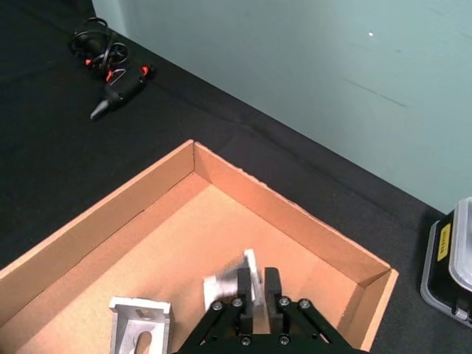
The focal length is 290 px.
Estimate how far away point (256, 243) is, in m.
0.252
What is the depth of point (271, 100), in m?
0.715
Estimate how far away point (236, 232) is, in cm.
25.6
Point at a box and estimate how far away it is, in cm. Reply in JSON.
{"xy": [171, 228], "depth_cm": 25.1}
